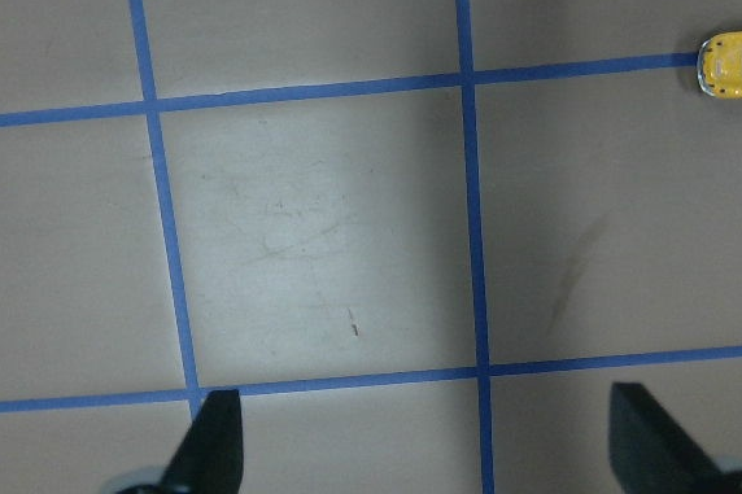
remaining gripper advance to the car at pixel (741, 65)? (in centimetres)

27.9cm.

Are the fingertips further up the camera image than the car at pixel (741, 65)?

No.

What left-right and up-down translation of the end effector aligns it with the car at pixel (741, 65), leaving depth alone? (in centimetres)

Needs 24.4cm right and 11.1cm up to point at the car at pixel (741, 65).

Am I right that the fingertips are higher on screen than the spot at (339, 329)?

No.

